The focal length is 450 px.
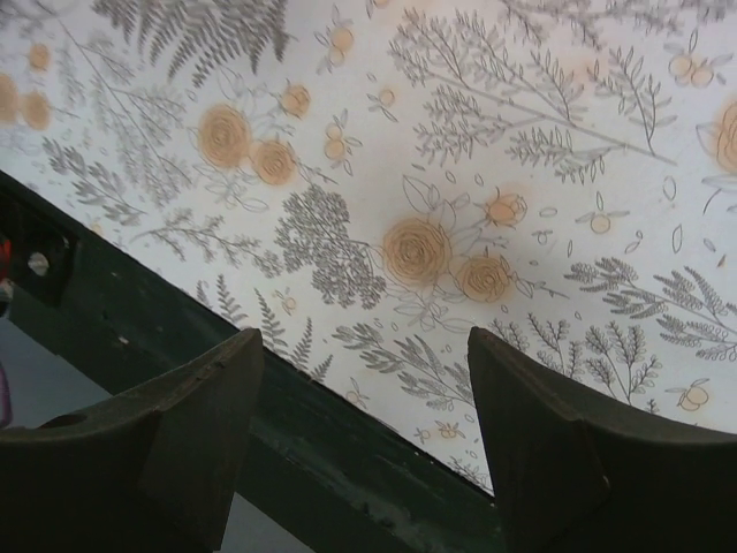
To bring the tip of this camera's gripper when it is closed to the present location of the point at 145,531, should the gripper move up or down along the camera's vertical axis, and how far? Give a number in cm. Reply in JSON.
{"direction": "down", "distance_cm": 2.2}

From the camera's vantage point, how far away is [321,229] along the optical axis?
0.280 m

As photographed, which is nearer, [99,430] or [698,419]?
[99,430]

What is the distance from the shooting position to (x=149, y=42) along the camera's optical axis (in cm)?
29.8

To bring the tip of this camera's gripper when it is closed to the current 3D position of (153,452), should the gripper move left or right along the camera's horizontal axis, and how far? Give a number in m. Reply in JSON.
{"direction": "left", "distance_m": 0.035}

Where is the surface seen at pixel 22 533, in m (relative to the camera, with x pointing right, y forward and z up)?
(-0.040, 0.052, -0.029)

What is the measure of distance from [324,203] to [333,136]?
40 millimetres

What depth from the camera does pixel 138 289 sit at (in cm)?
34.6

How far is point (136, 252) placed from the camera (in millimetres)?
335

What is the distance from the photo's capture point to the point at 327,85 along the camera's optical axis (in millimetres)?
262

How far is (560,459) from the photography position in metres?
0.078

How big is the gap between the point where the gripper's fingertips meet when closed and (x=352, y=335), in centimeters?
13.7

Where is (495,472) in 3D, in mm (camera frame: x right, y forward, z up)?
(33, 118, -50)

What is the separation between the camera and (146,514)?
0.073 m

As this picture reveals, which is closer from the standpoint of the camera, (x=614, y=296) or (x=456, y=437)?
(x=614, y=296)

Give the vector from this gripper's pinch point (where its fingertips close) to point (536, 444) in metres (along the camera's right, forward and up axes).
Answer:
(0.035, -0.060, -0.013)

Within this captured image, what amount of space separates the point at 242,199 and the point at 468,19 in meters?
0.170

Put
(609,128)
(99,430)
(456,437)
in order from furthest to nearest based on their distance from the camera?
(456,437), (609,128), (99,430)

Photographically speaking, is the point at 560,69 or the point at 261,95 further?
the point at 261,95

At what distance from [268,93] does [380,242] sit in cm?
11.4

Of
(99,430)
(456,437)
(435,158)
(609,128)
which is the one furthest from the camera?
(456,437)

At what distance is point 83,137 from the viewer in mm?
333

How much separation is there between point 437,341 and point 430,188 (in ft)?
0.291

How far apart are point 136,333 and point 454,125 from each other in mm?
282

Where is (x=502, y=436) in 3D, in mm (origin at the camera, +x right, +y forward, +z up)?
(33, 112, -38)

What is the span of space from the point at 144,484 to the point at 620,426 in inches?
3.00

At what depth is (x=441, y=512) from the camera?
0.948ft
